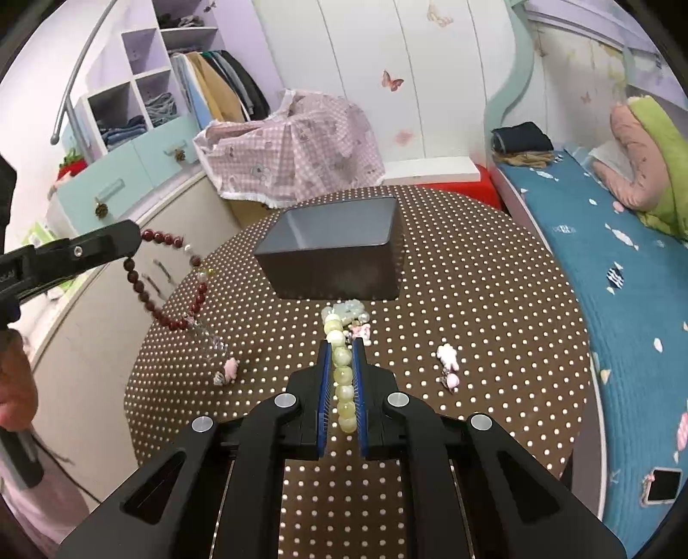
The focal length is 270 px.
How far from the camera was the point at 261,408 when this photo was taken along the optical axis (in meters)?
0.075

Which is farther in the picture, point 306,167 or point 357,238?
point 306,167

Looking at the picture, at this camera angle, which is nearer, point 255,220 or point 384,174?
point 255,220

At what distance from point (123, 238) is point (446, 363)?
236mm

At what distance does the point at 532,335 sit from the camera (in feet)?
0.613

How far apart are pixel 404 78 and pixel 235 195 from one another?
43.75 inches

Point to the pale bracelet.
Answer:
(344, 379)

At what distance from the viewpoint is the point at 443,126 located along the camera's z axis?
1254mm

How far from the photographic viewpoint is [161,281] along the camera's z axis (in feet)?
2.605

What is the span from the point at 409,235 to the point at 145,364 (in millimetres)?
408

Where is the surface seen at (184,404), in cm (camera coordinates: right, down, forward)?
(-16.6, 12.7, 23.0)

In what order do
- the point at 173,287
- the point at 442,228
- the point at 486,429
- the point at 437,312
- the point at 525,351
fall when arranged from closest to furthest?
the point at 486,429 < the point at 525,351 < the point at 437,312 < the point at 442,228 < the point at 173,287

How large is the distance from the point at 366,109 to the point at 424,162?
46.4 cm

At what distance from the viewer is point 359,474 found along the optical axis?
15.3cm

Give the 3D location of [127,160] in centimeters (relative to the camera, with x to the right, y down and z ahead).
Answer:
(-80.1, -47.7, 68.5)

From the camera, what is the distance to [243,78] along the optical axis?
1073 millimetres

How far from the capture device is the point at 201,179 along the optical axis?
37.60 inches

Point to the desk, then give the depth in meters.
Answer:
(473, 301), 0.235 meters

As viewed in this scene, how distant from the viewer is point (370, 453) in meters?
0.067
